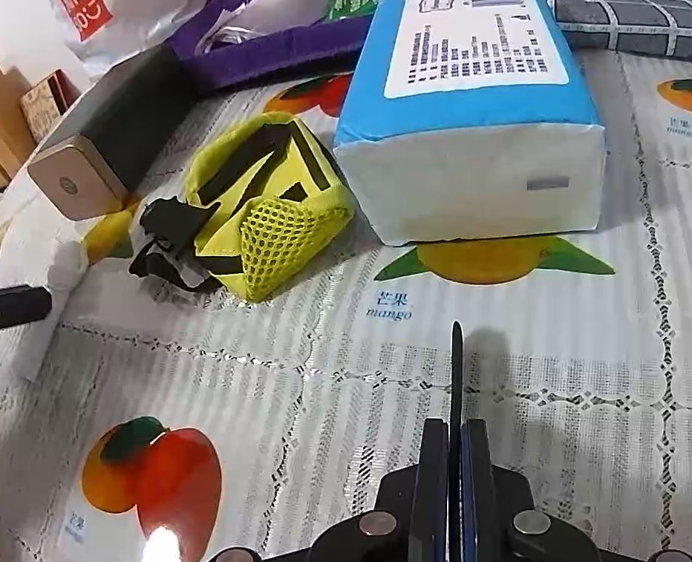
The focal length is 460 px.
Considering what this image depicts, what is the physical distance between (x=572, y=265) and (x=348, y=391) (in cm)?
9.2

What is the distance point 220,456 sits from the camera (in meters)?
0.156

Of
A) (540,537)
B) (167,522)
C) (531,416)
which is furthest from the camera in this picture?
(167,522)

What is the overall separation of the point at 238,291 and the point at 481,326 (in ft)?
0.324

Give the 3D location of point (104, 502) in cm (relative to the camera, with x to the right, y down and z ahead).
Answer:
(-11.0, 8.9, 16.1)

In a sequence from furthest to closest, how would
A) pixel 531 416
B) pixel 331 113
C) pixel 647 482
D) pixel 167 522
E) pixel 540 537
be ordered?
pixel 331 113 > pixel 167 522 > pixel 531 416 > pixel 647 482 > pixel 540 537

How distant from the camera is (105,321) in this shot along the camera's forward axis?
22.4cm

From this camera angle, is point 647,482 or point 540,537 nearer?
point 540,537

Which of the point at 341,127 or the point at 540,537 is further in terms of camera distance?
the point at 341,127

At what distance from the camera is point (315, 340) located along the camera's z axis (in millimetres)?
170

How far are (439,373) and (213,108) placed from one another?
27.9cm

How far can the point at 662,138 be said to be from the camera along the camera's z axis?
175 millimetres

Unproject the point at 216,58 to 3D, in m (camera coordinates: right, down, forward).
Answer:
(-0.106, -0.166, 0.310)

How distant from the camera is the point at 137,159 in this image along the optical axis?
294mm

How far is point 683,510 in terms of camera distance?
92mm

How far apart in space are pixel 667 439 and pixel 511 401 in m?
0.052

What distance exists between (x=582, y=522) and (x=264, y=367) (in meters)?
0.123

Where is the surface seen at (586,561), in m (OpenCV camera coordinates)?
(0.036, 0.045, 0.056)

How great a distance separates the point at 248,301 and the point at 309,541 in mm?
100

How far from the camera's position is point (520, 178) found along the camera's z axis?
0.143 meters

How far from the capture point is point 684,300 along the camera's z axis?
0.420ft

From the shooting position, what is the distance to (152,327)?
0.679 ft

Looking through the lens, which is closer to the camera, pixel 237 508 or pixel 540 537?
pixel 540 537
